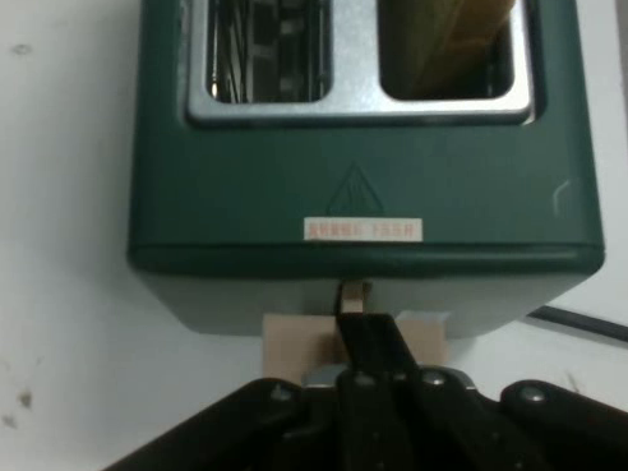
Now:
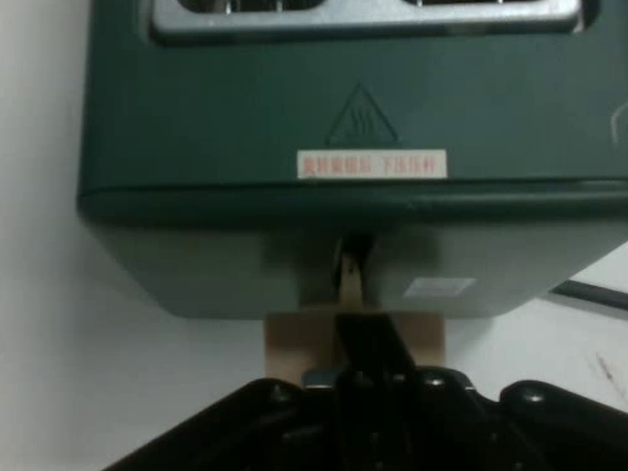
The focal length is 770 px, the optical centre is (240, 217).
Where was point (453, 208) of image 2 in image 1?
[427, 265]
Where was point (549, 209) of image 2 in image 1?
[503, 266]
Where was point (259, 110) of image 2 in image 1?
[274, 183]
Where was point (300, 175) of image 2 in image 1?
[306, 237]
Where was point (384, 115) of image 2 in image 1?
[373, 189]
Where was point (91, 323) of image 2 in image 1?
[120, 337]
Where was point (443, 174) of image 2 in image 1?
[419, 238]
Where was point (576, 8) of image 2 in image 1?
[528, 104]
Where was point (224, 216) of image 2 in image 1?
[245, 268]
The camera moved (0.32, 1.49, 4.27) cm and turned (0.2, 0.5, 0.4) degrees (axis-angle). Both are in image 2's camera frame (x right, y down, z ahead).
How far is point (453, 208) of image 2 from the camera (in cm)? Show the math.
Same point in image 1: (427, 265)
Lens distortion: small
Corrected for the turn = (427, 265) rotated by (-0.2, -0.5, -0.4) degrees = (420, 266)
Parallax in y = 266 − 208 = 58 px
Pixels from centre = 266 − 217 = 49 px
Depth = (focal length × move down − pixels from centre × move ahead) / parallax = (770 × 1.49 − 49 × 4.27) / 58 = (1147.3 − 209.23) / 58 = 938.07 / 58 = 16.2 cm
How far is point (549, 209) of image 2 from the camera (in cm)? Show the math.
Same point in image 1: (503, 266)
Lens distortion: small
Corrected for the turn = (503, 266) rotated by (-0.2, -0.5, -0.4) degrees = (496, 267)
Parallax in y = 267 − 209 = 58 px
Pixels from centre = 267 − 217 = 50 px
Depth = (focal length × move down − pixels from centre × move ahead) / parallax = (770 × 1.49 − 50 × 4.27) / 58 = (1147.3 − 213.5) / 58 = 933.8 / 58 = 16.1 cm
